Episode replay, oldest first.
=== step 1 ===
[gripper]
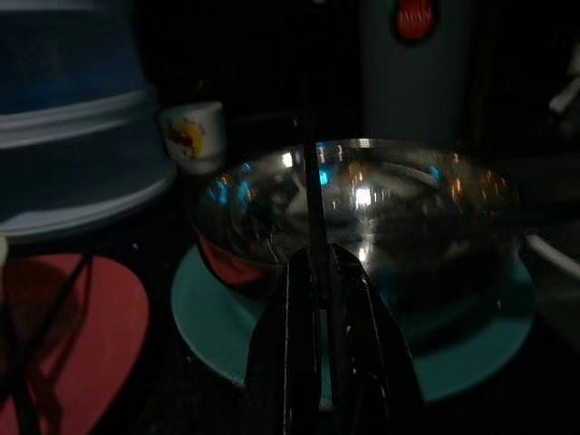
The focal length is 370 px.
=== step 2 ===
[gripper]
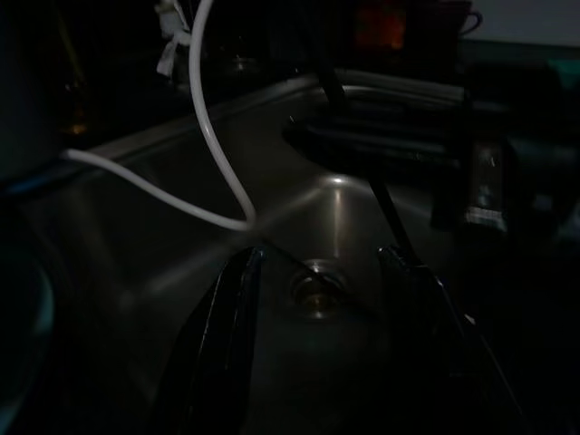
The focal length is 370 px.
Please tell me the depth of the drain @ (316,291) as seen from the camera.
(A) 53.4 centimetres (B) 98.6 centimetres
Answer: A
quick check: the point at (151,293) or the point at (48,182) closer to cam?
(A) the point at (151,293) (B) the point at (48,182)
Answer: B
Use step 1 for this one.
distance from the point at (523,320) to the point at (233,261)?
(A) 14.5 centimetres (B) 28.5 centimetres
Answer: A
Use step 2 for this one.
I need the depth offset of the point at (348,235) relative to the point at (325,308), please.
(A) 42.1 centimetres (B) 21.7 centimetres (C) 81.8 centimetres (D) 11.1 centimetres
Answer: D
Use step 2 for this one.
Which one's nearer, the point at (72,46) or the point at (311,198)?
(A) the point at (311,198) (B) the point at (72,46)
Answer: B
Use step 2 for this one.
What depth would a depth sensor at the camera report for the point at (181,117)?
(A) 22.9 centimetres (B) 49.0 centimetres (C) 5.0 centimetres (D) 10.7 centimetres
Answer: B
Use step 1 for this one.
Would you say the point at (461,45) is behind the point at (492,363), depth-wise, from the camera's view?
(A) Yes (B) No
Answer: A
